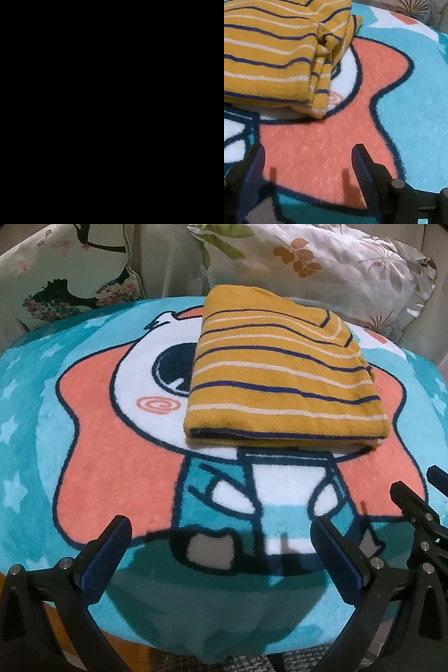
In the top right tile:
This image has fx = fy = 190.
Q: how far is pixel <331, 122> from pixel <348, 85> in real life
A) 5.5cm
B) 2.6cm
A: A
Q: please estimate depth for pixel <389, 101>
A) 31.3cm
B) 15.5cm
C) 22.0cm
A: C
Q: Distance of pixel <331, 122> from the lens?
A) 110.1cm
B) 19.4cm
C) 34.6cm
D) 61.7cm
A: B
